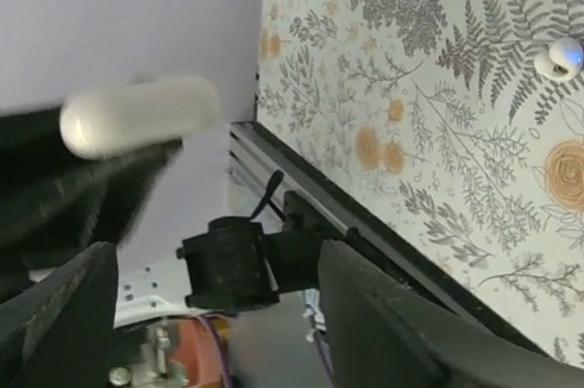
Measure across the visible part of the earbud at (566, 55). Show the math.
True span ≈ 2.6 cm
Endpoints: (545, 77), (579, 43)
Span in the image = sqrt((579 - 545)^2 + (77 - 43)^2) = 48 px
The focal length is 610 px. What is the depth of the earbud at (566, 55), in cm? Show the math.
Distance from the camera = focal length * true span / span in the image = 610 * 2.6 / 48 = 33.0 cm
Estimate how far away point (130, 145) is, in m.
0.237
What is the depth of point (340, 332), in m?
0.124
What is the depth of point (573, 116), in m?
0.338
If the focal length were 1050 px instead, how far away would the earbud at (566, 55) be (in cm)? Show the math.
Distance from the camera = focal length * true span / span in the image = 1050 * 2.6 / 48 = 56.9 cm
